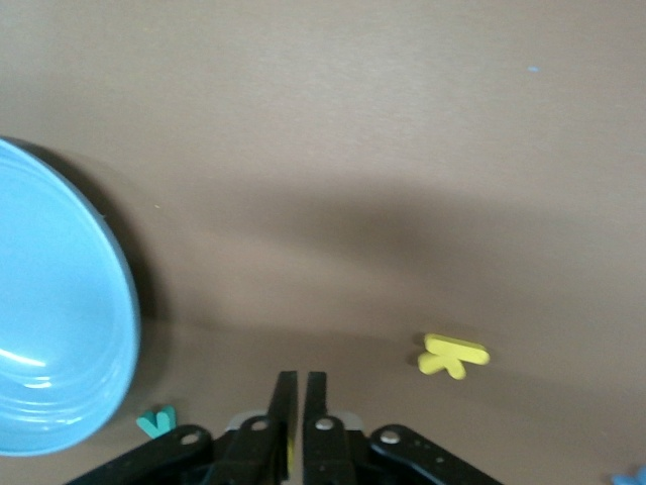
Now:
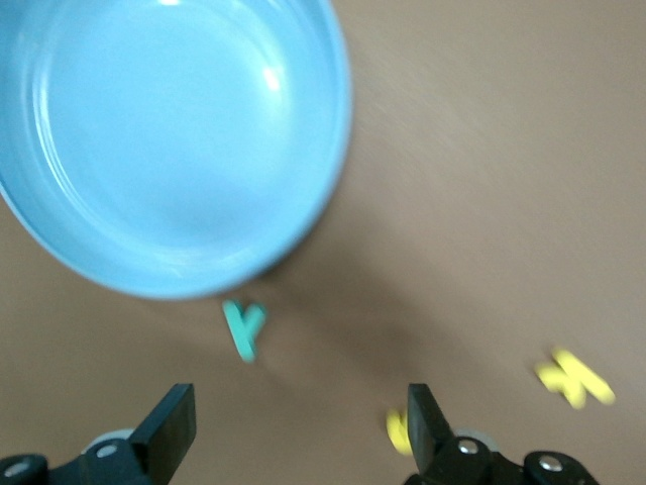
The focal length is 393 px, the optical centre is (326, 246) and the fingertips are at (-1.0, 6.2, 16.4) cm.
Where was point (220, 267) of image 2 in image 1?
[104, 399]
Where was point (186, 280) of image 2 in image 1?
[88, 423]
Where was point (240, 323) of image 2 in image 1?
[154, 428]
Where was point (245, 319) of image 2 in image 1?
[157, 424]
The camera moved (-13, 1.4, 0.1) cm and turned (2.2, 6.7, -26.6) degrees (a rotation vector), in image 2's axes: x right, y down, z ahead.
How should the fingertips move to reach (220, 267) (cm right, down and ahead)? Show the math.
Same point in image 1: (104, 399)
Lens distortion: small
With the camera's turn undone = (104, 399) rotated by (-2.2, -6.7, 26.6) degrees = (-18, 291)
Disparity in x = -18 - 220 = -238 px
Pixels from centre = -18 - 326 = -344 px
Depth = (focal length × move right - pixels from centre × move ahead) / disparity = (393 × (-13) - (-344) × 0.1) / (-238) = (-5109 - (-34.4)) / (-238) = -5074.6 / (-238) = 21.3 cm
Right of the camera = (x - centre x) × depth / focal length = (220 - 326) × 21.3 / 393 = -5.7 cm
Down from the camera = (y - centre y) × depth / focal length = (267 - 246) × 21.3 / 393 = 1.1 cm
From the fingertips = (right, down, depth) - fingertips = (-5.7, 1.1, 21.3) - (-1.0, 6.2, 16.4) = (-4.7, -5.1, 4.9) cm
Between the fingers? no
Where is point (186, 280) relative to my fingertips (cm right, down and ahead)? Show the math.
Same point in image 1: (88, 423)
Lens distortion: small
With the camera's turn undone = (88, 423) rotated by (-2.2, -6.7, 26.6) degrees = (-49, 307)
Disparity in x = -49 - 186 = -235 px
Pixels from centre = -49 - 326 = -375 px
Depth = (focal length × move right - pixels from centre × move ahead) / disparity = (393 × (-13) - (-375) × 0.1) / (-235) = (-5109 - (-37.5)) / (-235) = -5071.5 / (-235) = 21.6 cm
Right of the camera = (x - centre x) × depth / focal length = (186 - 326) × 21.6 / 393 = -7.7 cm
Down from the camera = (y - centre y) × depth / focal length = (280 - 246) × 21.6 / 393 = 1.9 cm
From the fingertips = (right, down, depth) - fingertips = (-7.7, 1.9, 21.6) - (-1.0, 6.2, 16.4) = (-6.7, -4.3, 5.2) cm
Between the fingers? no
